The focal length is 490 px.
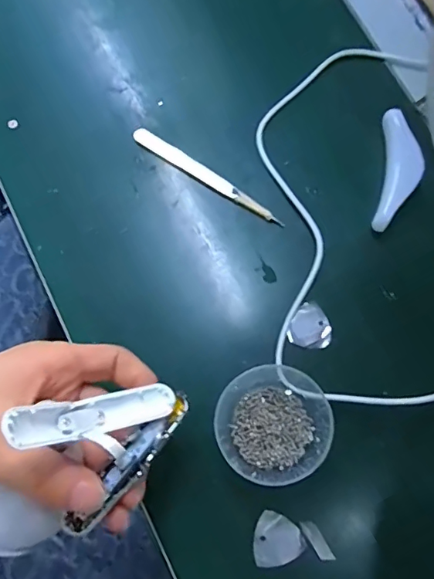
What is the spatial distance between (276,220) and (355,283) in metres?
0.07

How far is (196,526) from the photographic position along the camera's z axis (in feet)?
1.02

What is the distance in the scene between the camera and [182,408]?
259 millimetres

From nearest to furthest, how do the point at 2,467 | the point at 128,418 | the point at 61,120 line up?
1. the point at 2,467
2. the point at 128,418
3. the point at 61,120

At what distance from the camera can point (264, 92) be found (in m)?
0.37

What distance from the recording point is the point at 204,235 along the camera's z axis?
13.80 inches

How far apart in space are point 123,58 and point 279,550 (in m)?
0.37

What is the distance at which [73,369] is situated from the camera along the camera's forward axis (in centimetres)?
26.2

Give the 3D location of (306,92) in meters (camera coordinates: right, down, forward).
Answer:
(0.067, -0.147, 0.373)

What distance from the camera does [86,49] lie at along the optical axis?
1.297ft

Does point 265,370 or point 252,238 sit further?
point 252,238

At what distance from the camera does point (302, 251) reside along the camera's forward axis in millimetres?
341

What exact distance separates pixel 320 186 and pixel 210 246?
9.0cm

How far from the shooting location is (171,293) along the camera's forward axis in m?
0.35

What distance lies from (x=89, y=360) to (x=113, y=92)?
219mm

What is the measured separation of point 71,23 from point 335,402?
0.35 metres

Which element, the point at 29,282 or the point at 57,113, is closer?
the point at 57,113

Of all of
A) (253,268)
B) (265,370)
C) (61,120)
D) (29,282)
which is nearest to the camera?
(265,370)

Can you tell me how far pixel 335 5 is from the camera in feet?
1.31

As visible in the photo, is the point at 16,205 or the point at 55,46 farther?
the point at 55,46

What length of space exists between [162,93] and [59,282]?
16.3cm

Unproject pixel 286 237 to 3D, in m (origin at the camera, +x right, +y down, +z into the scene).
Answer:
(0.049, -0.036, 0.346)

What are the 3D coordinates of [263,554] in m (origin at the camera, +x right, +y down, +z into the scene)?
(0.029, 0.163, 0.295)
